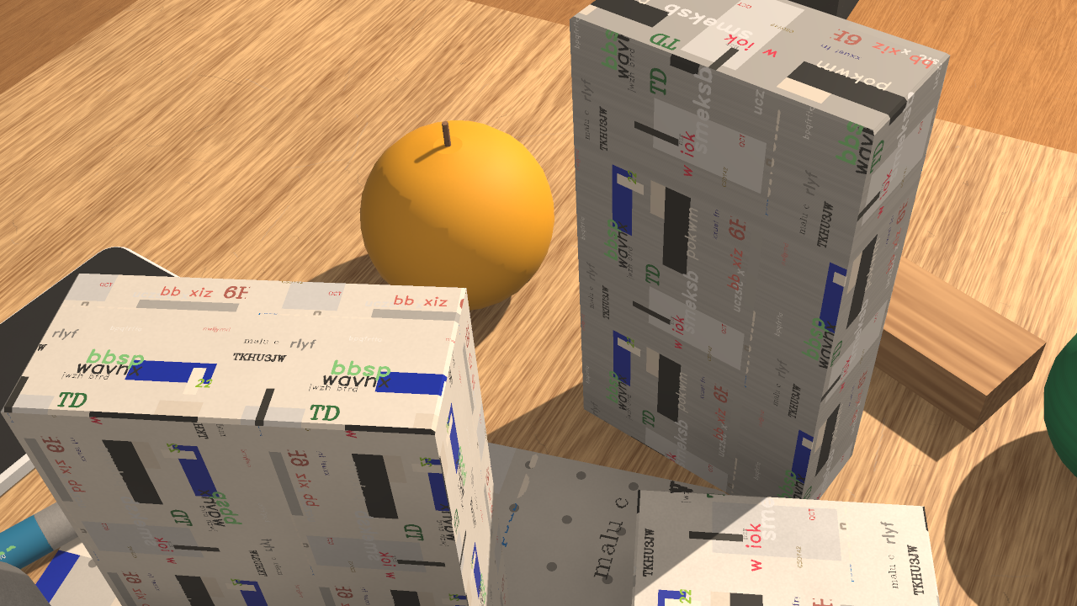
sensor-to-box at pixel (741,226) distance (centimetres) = 30.6
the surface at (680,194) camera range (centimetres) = 31.4
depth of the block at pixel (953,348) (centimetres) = 40.6
